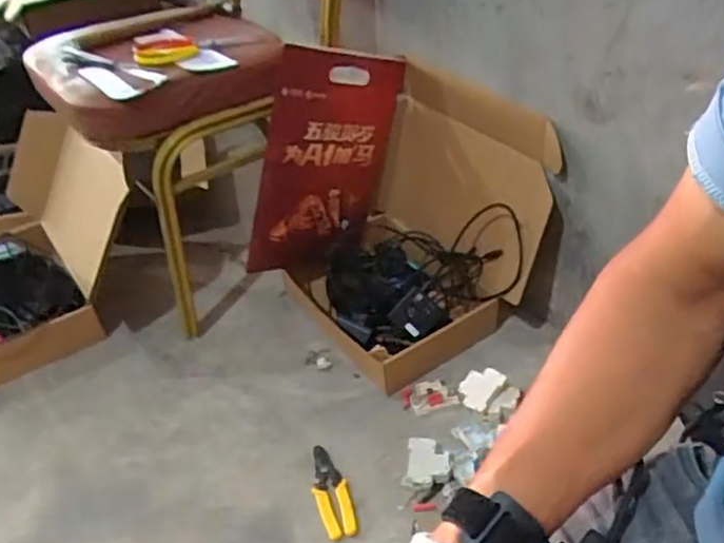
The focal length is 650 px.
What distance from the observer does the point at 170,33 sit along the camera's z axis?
1359 millimetres

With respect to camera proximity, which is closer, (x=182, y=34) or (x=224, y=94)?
(x=224, y=94)

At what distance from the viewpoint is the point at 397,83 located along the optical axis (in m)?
1.26

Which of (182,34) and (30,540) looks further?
(182,34)

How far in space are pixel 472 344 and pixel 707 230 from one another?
88.4 cm

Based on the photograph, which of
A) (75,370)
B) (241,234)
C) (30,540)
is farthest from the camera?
(241,234)

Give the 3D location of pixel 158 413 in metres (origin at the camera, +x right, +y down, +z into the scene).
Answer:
(-0.356, 0.252, 1.175)

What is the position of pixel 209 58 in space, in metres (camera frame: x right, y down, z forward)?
(-0.275, -0.387, 1.229)

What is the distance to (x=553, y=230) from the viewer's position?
1.06 m

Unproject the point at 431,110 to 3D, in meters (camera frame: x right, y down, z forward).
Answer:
(0.130, -0.296, 1.206)

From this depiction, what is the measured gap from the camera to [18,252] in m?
1.56

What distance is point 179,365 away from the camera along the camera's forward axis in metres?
1.34

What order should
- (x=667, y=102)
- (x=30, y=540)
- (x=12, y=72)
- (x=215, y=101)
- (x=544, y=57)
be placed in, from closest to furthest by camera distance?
(x=667, y=102) → (x=544, y=57) → (x=30, y=540) → (x=215, y=101) → (x=12, y=72)

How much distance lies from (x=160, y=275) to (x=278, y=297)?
0.983ft

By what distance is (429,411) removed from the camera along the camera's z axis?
1.10 metres

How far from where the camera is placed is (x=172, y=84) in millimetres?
1131

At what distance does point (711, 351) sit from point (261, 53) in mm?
1028

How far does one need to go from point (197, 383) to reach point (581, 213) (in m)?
0.75

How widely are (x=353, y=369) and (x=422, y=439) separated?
234 millimetres

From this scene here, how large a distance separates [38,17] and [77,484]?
1.60 meters

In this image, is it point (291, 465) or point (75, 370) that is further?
point (75, 370)

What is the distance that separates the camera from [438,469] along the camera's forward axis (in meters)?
0.99

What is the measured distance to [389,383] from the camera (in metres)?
1.13
